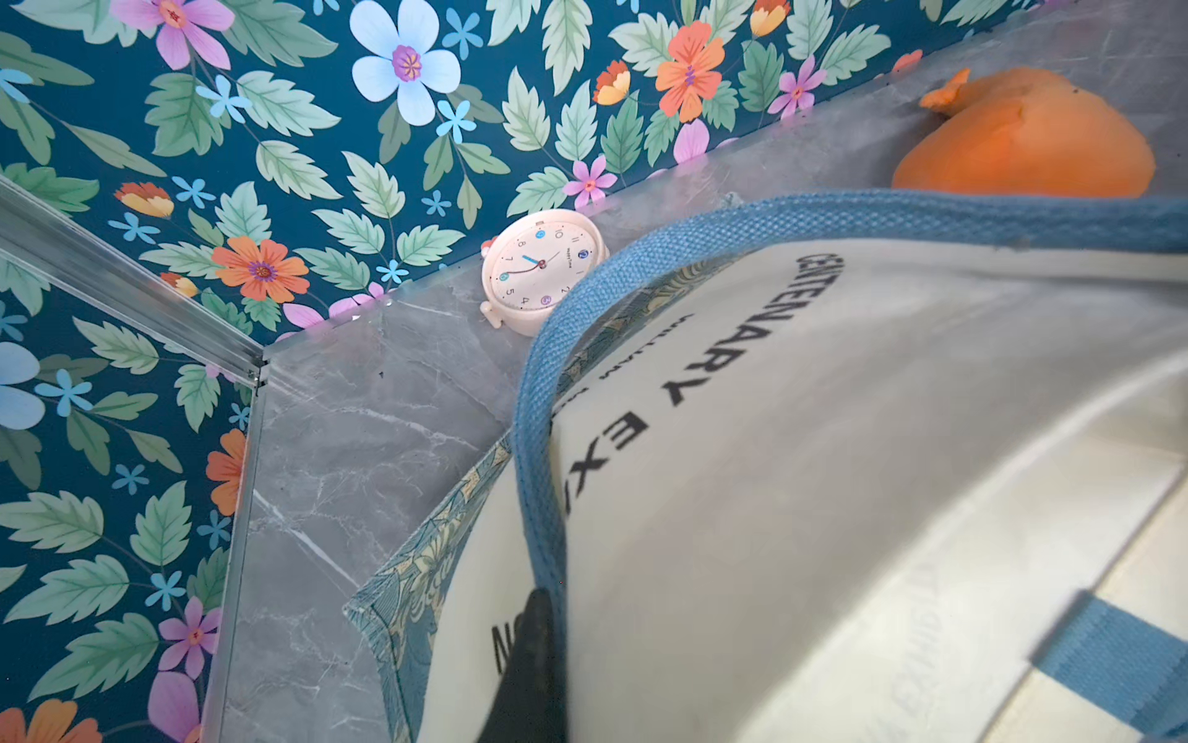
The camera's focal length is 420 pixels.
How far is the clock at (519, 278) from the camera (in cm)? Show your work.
Physical size: about 13.7 cm
Opposite edges: (485, 316), (579, 214)
Size in pixels = sqrt((579 - 485)^2 + (316 - 214)^2) = 139 px
Distance = focal length * physical size / size in pixels = 420 * 13.7 / 139 = 41.4 cm
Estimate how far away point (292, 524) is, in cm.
39.5
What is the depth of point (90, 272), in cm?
40.1
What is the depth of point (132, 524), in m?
0.383
